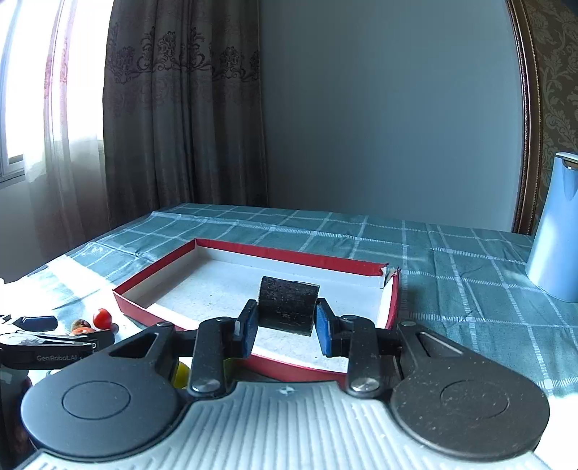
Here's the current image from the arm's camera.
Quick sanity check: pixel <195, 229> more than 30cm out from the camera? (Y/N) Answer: Y.
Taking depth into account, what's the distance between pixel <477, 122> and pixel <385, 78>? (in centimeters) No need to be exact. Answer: They're about 41cm apart.
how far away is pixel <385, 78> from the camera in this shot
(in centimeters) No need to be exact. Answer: Close to 92cm.
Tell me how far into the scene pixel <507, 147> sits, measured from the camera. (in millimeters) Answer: Approximately 702mm.
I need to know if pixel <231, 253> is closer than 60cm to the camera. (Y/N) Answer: Y.
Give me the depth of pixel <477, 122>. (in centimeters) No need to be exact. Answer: About 75cm from the camera.
